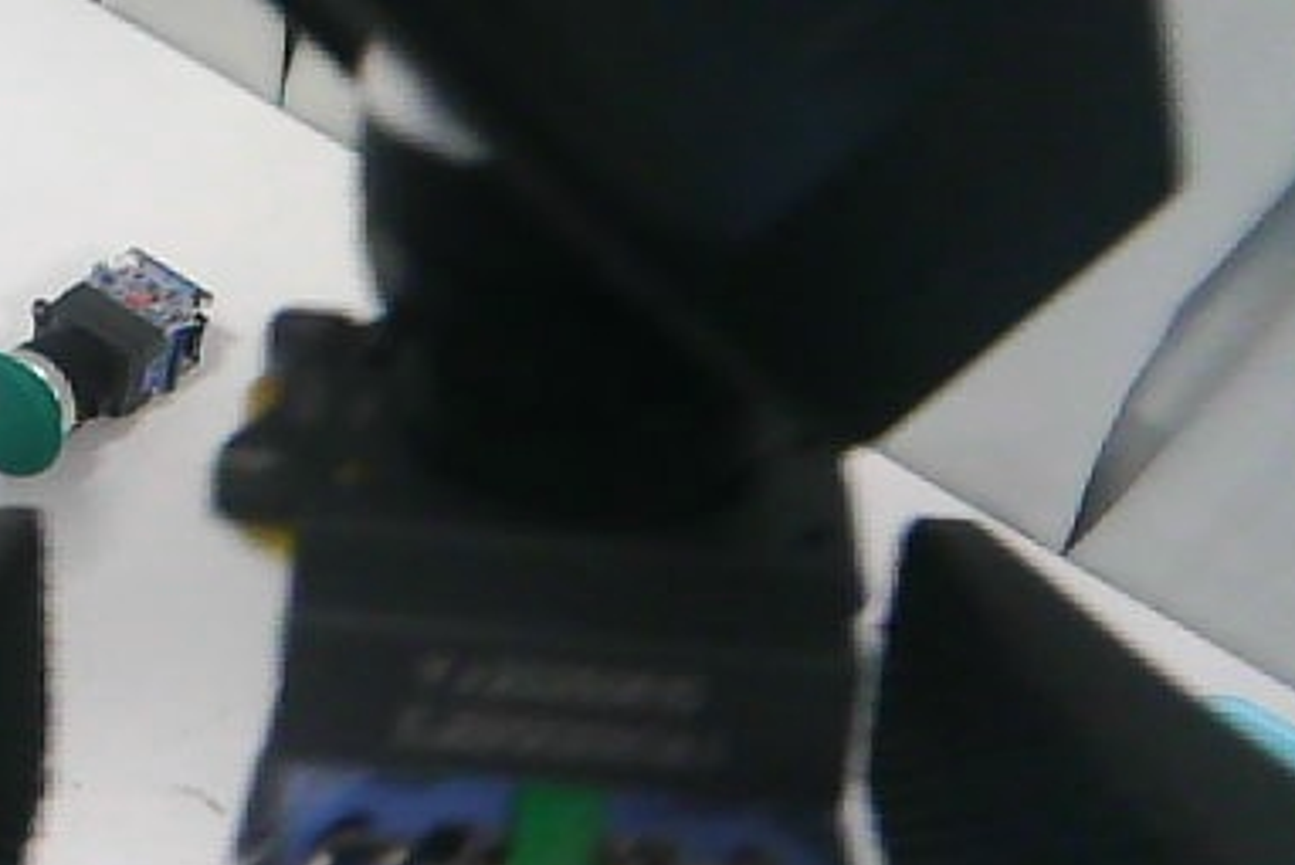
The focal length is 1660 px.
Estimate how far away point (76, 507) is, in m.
0.478
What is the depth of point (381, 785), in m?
0.088
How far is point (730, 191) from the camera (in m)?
0.067
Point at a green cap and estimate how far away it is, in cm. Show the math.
Position in the image: (22, 429)
Edge pixels: (14, 473), (22, 362)
Size in pixels = sqrt((22 - 14)**2 + (473 - 362)**2) = 111 px
Real size ~ 3.3 cm
Distance = focal length * real size / size in pixels = 1660 * 3.3 / 111 = 49.4 cm
